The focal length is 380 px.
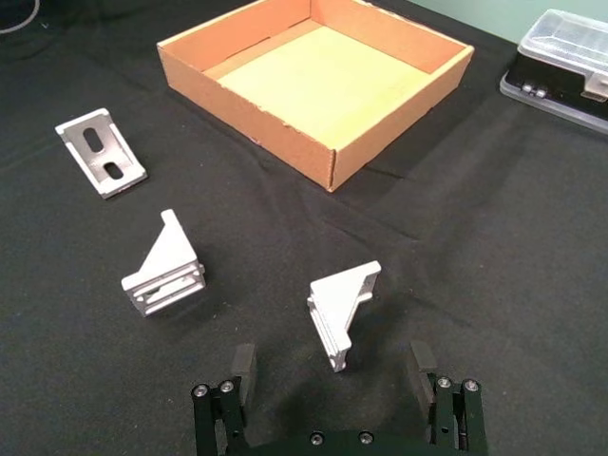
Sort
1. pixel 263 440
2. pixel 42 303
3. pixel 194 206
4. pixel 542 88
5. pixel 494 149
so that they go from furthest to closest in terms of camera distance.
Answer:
pixel 542 88 → pixel 494 149 → pixel 194 206 → pixel 42 303 → pixel 263 440

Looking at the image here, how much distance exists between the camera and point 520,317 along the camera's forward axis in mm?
228

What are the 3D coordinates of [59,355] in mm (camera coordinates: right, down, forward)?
(-133, 70, 203)

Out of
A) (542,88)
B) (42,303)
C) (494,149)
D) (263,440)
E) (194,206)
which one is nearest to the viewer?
(263,440)

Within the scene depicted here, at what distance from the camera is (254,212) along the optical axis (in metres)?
0.27

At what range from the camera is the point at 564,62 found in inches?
12.65

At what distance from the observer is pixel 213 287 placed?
0.23 meters

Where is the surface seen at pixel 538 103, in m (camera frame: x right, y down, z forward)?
(0.223, -0.120, 0.352)

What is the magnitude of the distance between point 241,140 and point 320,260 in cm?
13.1

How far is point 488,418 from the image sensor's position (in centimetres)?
19.3

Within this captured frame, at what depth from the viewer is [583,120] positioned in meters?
0.34

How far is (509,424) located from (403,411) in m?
0.06

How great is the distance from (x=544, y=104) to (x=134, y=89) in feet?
1.27

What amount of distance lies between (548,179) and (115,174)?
0.34 meters

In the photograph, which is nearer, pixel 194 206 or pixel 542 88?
pixel 194 206

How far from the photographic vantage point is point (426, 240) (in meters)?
0.26

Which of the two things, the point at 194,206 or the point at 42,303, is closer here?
the point at 42,303

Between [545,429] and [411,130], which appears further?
[411,130]

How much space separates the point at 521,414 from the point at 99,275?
0.25 meters

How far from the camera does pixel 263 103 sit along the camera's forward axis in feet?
1.12

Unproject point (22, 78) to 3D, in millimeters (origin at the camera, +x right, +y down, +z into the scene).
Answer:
(-265, -142, 350)

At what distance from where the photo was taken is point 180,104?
0.34 m

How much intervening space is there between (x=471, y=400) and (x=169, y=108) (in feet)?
1.04
